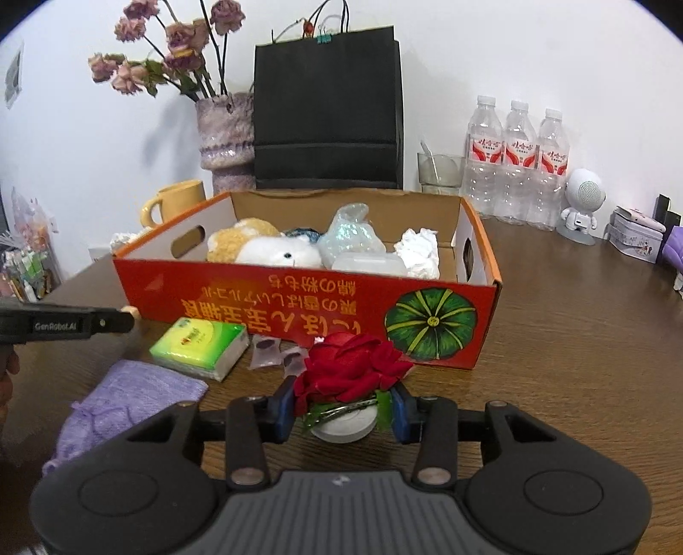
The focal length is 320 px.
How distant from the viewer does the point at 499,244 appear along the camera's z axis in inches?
16.55

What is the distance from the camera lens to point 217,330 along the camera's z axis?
0.756 feet

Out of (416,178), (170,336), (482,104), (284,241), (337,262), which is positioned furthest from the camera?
(416,178)

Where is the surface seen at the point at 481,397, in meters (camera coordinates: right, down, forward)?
(0.094, 0.060, 0.194)

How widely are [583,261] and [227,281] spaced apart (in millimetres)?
483

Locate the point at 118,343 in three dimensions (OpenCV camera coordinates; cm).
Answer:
(-21.7, 3.5, 25.1)

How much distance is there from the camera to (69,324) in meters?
0.142

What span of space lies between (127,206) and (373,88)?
2.795ft

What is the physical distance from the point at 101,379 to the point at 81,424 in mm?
90

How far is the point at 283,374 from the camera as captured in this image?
0.719ft

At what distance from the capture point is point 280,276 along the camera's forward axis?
0.671 feet

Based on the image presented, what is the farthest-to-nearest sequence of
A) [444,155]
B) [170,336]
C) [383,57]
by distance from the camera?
[444,155], [383,57], [170,336]

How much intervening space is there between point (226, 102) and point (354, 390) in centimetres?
57.4

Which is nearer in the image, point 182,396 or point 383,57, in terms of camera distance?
point 182,396

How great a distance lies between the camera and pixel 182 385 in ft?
0.646

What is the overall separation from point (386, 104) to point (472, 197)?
0.729 ft

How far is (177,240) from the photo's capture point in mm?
336

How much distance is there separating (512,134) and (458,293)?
1.419ft

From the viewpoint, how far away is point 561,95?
377mm

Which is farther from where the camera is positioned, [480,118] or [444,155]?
[444,155]

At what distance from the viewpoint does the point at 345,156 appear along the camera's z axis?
1.546 feet

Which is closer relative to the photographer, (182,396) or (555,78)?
(182,396)

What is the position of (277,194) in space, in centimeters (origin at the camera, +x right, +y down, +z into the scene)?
(-8.9, -15.5, 40.9)
